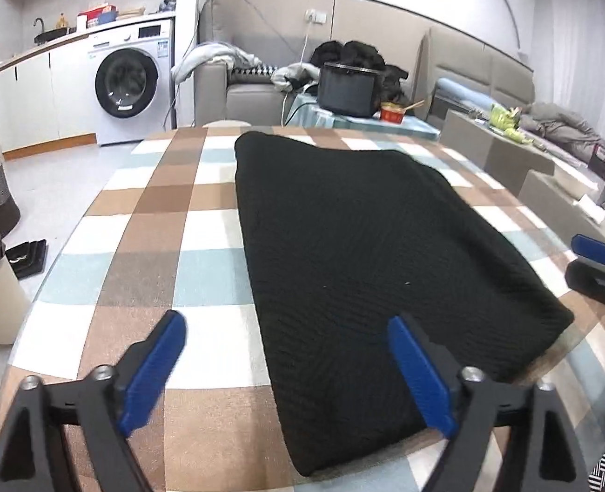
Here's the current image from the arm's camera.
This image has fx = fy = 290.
- Let me know whether pixel (425, 383) is farther from the camera than 0.18 meters.
- No.
- Where along the depth axis is pixel (73, 217), counting from the camera? I need it in meters. Reply in plain English.
- Roughly 1.15 meters from the viewpoint.
- Estimate depth: pixel (270, 12). I need it in meters. Reply in plain English.
- Pixel (270, 12) sits about 1.94 meters away.
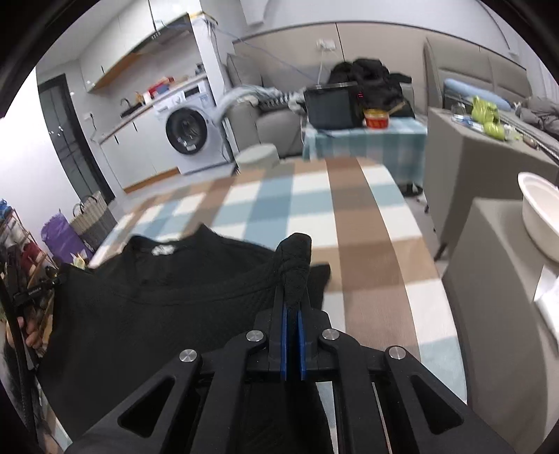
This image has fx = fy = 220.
- Let me know whether pixel (466, 298) is farther from the camera than 0.14 meters.
- Yes.
- Where along the depth axis is pixel (202, 98), counting from the camera? I need it in meters. Reply in plain English.
- Roughly 1.64 meters from the viewpoint.
- Estimate depth: pixel (329, 260). I need it in meters. Reply in plain English.
- Pixel (329, 260) sits about 0.26 meters away.
